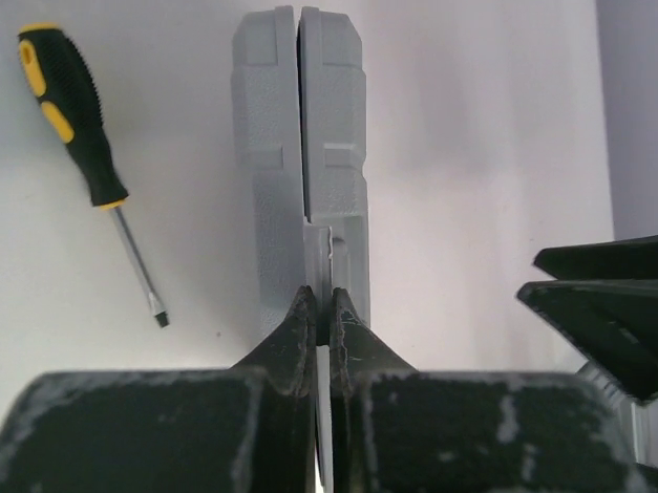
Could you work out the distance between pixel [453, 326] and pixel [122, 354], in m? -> Approximately 0.280 m.
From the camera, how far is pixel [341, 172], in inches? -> Approximately 6.0 in.
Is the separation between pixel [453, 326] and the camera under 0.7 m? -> Yes.
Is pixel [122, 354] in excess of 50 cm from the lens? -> No.
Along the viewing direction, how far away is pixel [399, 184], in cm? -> Approximately 33.0 cm.
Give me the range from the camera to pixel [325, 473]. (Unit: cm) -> Approximately 11.5 cm.
